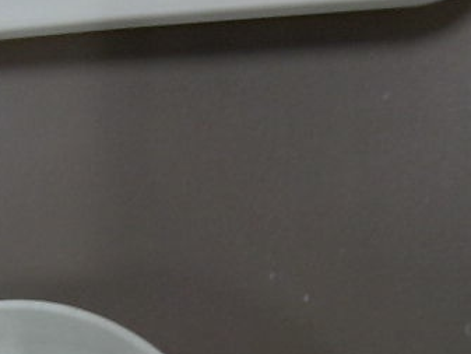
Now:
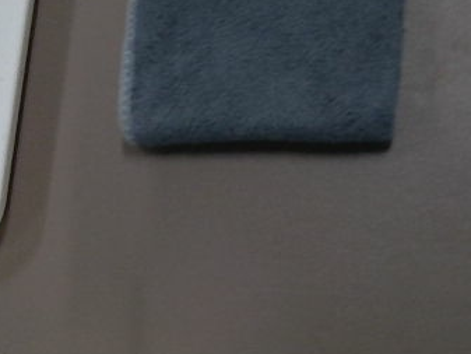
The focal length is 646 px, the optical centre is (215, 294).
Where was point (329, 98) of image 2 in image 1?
out of view
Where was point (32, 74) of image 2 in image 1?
out of view
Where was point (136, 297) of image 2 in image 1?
out of view
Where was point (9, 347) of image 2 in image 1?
out of view
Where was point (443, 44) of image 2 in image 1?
out of view
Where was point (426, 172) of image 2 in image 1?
out of view
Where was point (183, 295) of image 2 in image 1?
out of view
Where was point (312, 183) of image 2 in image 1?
out of view
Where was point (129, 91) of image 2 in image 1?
out of view
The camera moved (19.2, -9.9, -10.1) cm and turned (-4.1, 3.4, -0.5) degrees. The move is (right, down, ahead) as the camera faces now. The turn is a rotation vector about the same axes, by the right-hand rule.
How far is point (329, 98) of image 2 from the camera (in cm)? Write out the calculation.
In image 1: out of view, so can't triangulate
Estimated depth ≈ 27.7 cm
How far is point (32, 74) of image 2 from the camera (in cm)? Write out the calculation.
In image 1: out of view, so can't triangulate
Estimated depth ≈ 32.6 cm
